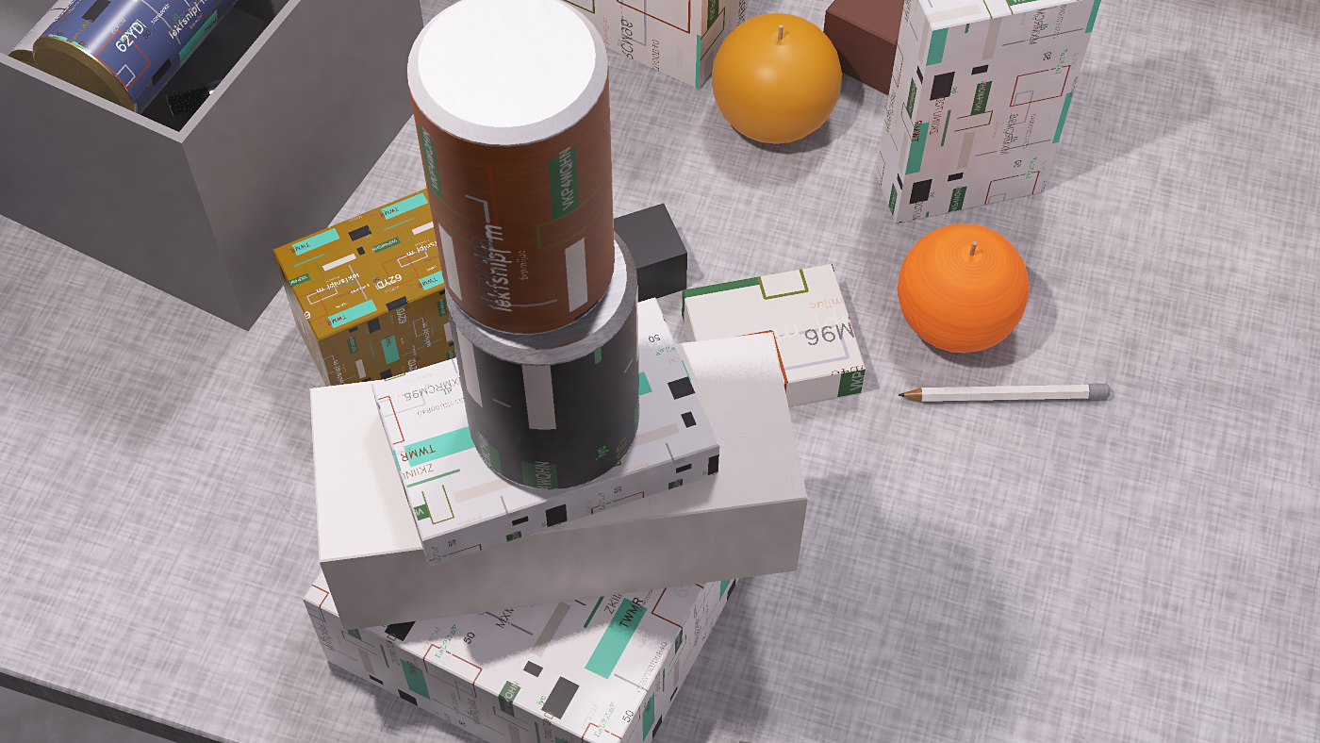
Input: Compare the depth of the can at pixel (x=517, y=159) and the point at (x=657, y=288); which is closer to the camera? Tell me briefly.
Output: The can at pixel (x=517, y=159), I think.
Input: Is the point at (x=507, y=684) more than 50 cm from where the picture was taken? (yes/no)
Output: yes
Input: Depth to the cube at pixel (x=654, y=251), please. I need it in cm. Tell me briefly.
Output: About 102.0 cm from the camera.
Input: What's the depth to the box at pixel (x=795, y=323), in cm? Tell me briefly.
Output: About 100.6 cm.
